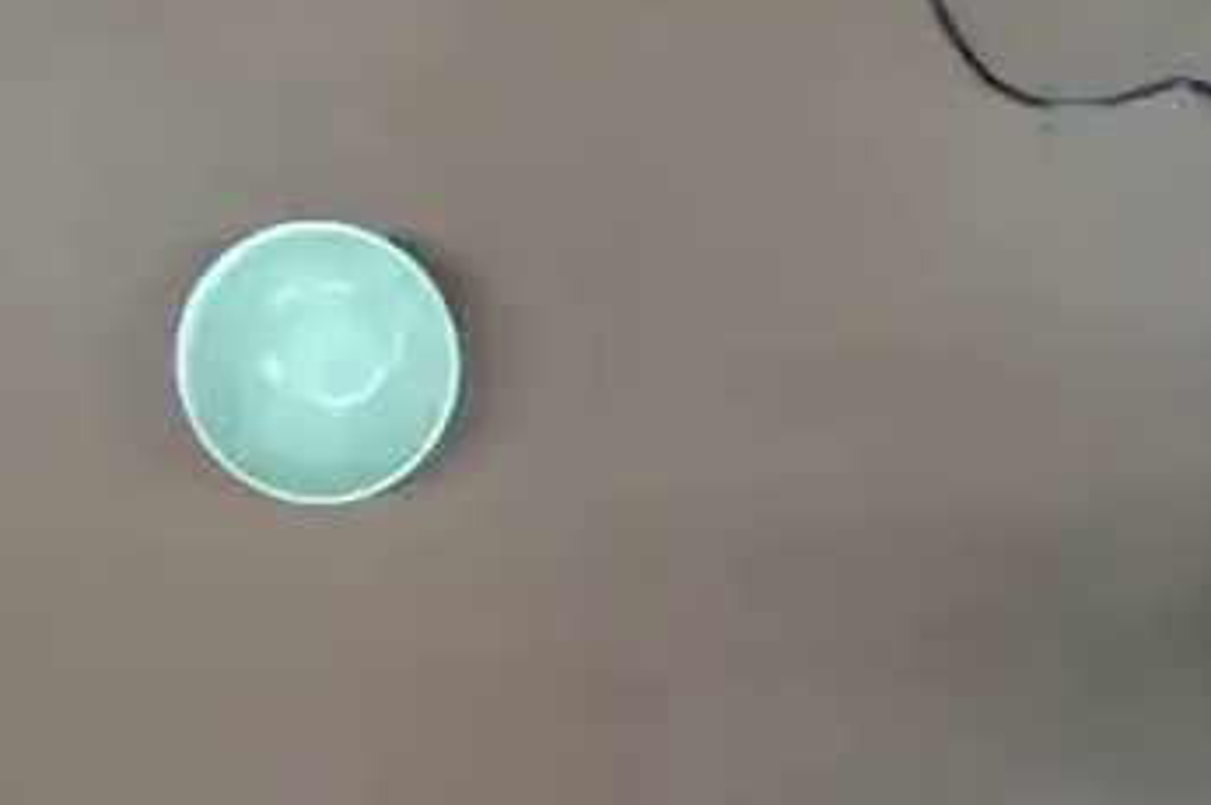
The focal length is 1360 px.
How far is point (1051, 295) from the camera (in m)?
0.622
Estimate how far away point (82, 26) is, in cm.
61.8
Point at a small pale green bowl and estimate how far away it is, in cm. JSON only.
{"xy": [316, 365], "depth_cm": 62.5}
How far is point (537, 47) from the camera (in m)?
0.614
